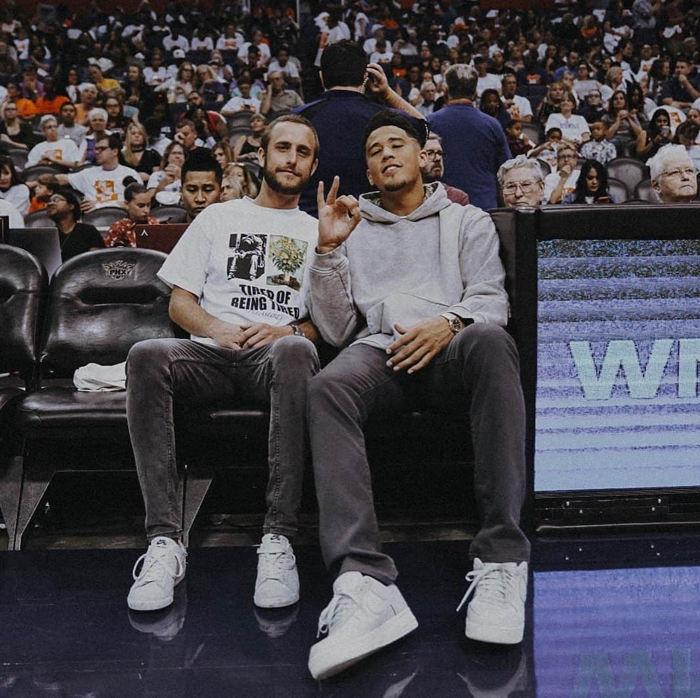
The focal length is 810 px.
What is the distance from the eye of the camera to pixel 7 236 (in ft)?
10.7

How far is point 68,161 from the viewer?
7754 mm

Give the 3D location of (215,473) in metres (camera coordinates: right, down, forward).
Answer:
(-0.41, 0.38, 2.46)

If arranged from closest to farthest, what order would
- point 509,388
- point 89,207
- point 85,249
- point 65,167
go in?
point 509,388 → point 85,249 → point 89,207 → point 65,167

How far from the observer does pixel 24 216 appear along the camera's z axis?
541cm

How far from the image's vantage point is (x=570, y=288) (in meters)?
2.15

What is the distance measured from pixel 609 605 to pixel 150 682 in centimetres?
100

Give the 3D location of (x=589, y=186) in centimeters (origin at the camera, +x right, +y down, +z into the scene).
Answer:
(147, -100, 497)

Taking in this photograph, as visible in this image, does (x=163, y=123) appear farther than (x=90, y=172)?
Yes

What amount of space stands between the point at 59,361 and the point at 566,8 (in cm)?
1248

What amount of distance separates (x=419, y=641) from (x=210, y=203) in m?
2.41

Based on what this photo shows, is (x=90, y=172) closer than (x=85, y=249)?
No

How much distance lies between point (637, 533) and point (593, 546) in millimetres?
158

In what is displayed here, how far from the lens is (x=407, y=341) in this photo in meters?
2.02

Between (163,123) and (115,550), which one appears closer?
(115,550)

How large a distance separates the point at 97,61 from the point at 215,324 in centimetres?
936

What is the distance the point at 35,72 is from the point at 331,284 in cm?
897

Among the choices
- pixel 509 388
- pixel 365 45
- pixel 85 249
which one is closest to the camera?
pixel 509 388

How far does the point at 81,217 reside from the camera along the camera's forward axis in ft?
16.3

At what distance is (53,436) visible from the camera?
2.29 m

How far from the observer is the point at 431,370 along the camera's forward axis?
6.73 feet

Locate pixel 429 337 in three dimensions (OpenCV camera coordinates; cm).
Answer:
(20, -3, 200)

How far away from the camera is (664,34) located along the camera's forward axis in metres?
11.5
